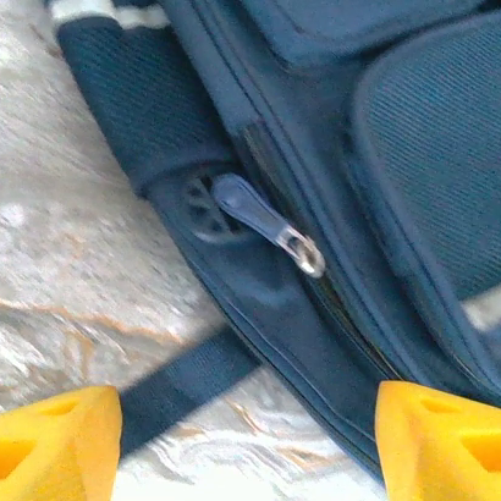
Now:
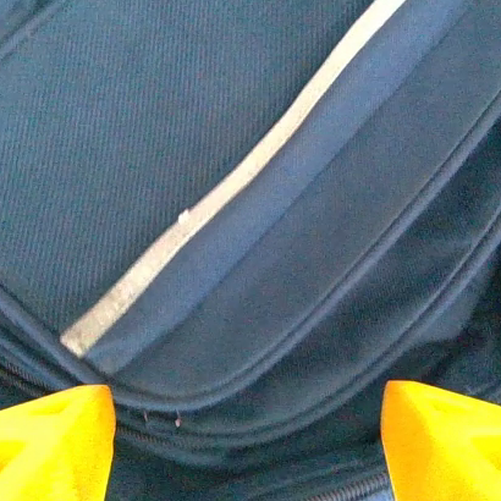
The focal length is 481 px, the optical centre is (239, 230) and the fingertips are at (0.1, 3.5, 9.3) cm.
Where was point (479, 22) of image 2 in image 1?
out of view
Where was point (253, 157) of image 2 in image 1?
out of view
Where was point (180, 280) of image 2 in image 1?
out of view
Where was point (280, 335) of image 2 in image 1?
out of view
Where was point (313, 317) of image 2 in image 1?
out of view
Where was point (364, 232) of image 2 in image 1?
out of view
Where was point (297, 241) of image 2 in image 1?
out of view
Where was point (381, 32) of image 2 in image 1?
out of view
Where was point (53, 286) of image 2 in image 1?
[465, 253]
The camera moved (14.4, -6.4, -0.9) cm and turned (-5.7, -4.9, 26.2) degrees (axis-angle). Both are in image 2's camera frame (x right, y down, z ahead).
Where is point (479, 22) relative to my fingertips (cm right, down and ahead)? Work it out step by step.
Match in image 1: out of view, so can't triangulate
Depth ≈ 17.9 cm
Right of the camera ≈ 9.1 cm
Down from the camera ≈ -7.8 cm
Offset = (right, down, depth) - fingertips = (9.1, -7.8, 17.9) - (0.1, 3.5, 9.3) = (9.0, -11.3, 8.6) cm
Between the fingers? no
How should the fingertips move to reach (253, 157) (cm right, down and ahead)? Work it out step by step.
Match in image 1: out of view, so can't triangulate
Depth ≈ 16.7 cm
Right of the camera = (x - centre x) · depth / focal length = (253 - 239) · 16.7 / 481 = 0.5 cm
Down from the camera = (y - centre y) · depth / focal length = (157 - 230) · 16.7 / 481 = -2.5 cm
Offset = (right, down, depth) - fingertips = (0.5, -2.5, 16.7) - (0.1, 3.5, 9.3) = (0.4, -6.0, 7.4) cm
Between the fingers? no
